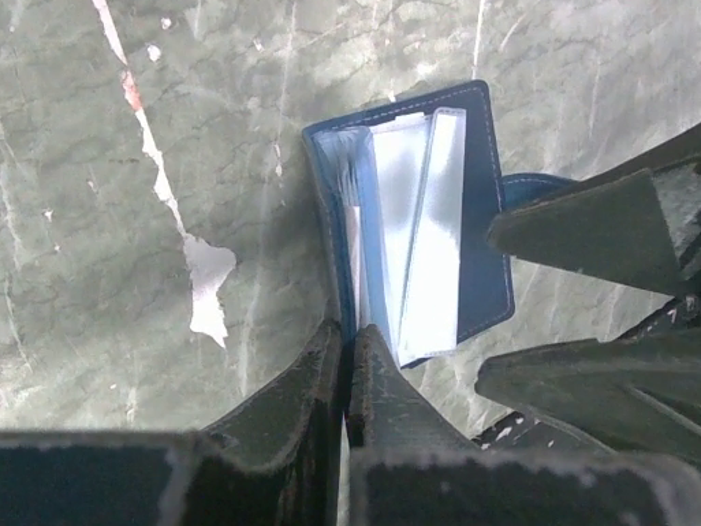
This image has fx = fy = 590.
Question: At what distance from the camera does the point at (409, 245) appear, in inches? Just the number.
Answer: 8.5

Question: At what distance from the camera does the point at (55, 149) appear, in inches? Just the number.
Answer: 6.2

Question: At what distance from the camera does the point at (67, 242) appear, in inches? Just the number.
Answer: 6.5

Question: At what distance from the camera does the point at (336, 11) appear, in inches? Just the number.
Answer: 7.4

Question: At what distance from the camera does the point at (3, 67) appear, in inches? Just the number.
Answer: 5.8

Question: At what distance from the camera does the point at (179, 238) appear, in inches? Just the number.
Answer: 7.1

